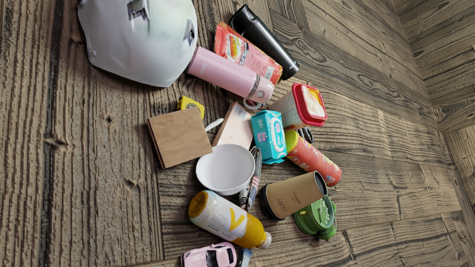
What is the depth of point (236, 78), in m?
0.756
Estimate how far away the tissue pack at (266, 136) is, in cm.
83.9
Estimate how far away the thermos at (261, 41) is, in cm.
99.7
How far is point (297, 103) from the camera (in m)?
0.869
